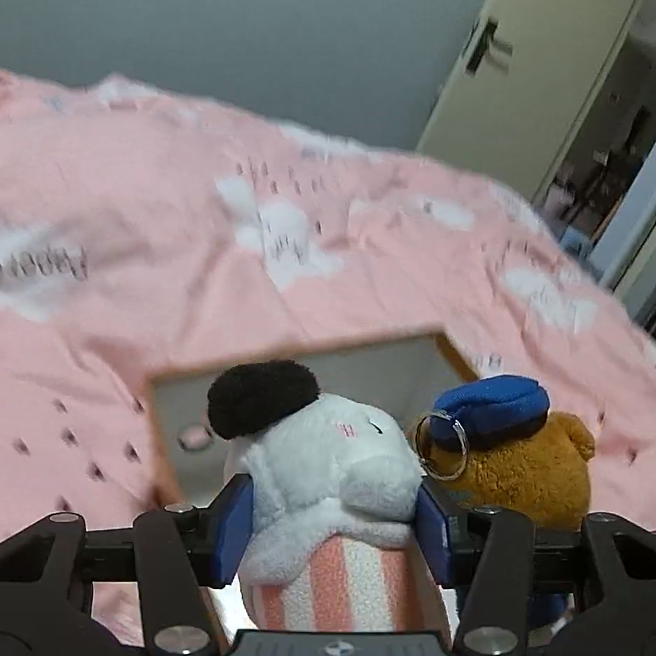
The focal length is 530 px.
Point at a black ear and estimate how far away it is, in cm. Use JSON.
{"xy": [248, 397], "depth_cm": 13.6}
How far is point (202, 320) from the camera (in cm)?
47.4
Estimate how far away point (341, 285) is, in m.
0.644
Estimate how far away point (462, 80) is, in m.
1.909
